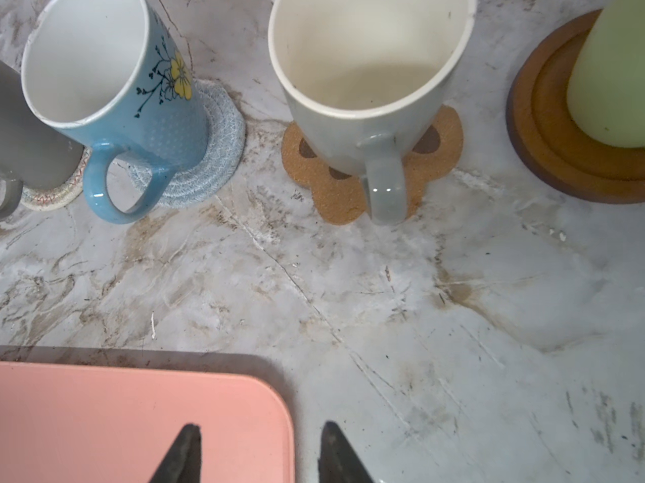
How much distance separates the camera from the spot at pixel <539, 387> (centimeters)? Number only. 21.6
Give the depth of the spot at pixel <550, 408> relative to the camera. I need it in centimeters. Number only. 21.3
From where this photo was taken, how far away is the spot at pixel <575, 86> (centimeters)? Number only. 21.5
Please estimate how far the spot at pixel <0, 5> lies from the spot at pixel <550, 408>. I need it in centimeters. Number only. 59.9
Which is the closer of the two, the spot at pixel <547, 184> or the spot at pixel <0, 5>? spot at pixel <547, 184>
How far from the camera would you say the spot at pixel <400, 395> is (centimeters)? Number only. 22.1
